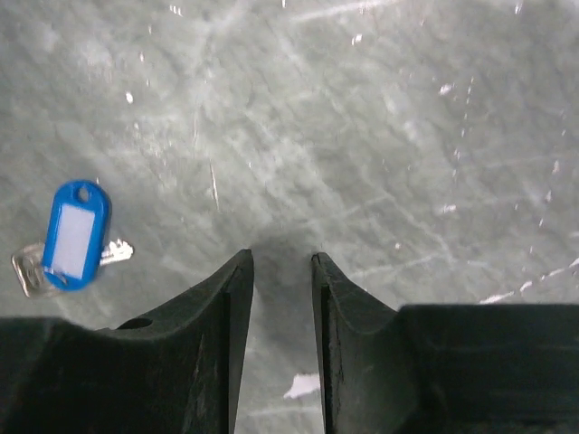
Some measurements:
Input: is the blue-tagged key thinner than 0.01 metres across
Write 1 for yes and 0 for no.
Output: 0
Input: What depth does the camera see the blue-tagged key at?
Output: 0.146 metres.
